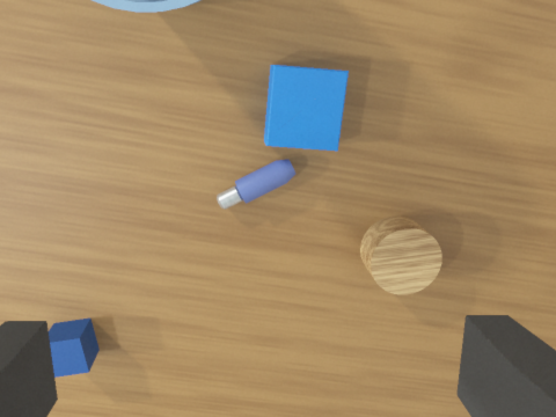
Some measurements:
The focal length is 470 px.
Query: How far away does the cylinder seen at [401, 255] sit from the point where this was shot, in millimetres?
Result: Depth: 276 millimetres.
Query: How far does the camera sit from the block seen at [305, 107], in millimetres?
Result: The depth is 248 millimetres.
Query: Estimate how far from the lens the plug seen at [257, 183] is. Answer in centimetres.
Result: It's roughly 26.4 centimetres from the lens.
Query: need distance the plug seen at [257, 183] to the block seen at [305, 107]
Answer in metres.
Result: Close to 0.049 metres.
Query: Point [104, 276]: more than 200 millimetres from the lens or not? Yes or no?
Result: yes
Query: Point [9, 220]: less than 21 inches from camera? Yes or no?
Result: yes
